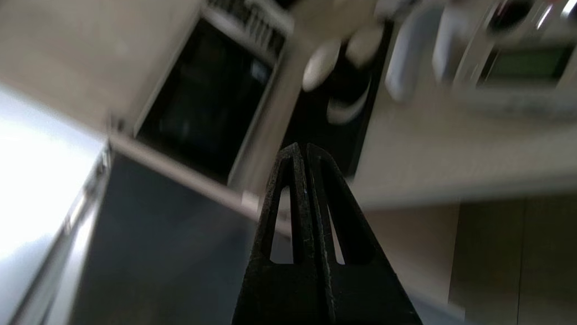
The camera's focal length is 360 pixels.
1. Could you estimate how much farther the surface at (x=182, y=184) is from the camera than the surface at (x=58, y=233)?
12.2 cm.
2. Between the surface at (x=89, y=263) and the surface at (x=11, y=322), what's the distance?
11.0 cm.
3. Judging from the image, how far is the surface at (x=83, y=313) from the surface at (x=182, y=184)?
23.7 cm.
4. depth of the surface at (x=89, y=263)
50.1 cm.
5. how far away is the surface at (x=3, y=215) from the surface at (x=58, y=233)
6.9 cm.
